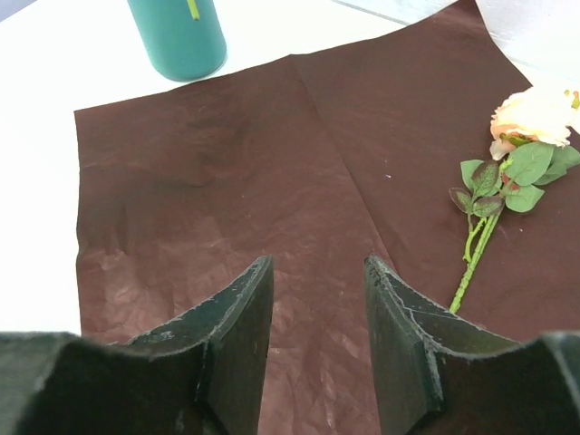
Along the camera's left-right direction, which way would the peach rose located at (533, 117) have to move to get closer to the teal vase: right or left?
=> Left
Ranked by vertical place in the image, with rank 1 nearest the top edge, which of the peach rose located at (533, 117) or the teal vase has the higher-numbered rank?
=> The peach rose
Imagine a barrier running down the right edge of the frame. Which would be nearer to it sideways, the teal vase or the peach rose located at (533, 117)?
=> The peach rose
